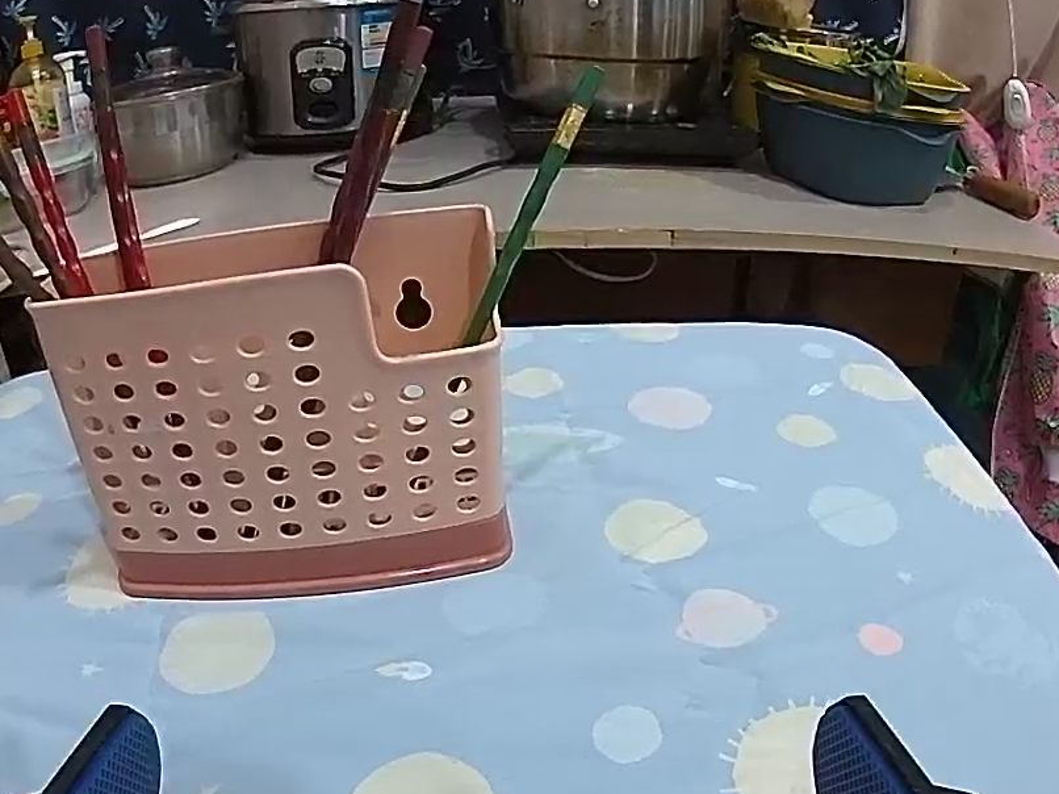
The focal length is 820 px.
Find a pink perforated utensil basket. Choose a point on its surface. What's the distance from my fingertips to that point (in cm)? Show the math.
Where the fingertips would meet: pixel (495, 712), depth ≈ 12.9 cm
Pink perforated utensil basket: pixel (283, 420), depth ≈ 30.8 cm
Forward = object depth - fingertip depth = 30.8 - 12.9 = 17.9 cm
Right of the fingertips ≈ -8.1 cm
Down from the fingertips ≈ -6.3 cm
Distance = √(forward² + right² + down²) = √(17.9² + (-8.1)² + (-6.3)²) = 20.6 cm
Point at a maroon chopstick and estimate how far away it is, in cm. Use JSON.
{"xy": [129, 242], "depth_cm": 30.8}
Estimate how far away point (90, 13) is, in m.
1.006
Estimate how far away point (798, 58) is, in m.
0.681
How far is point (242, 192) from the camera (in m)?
0.784
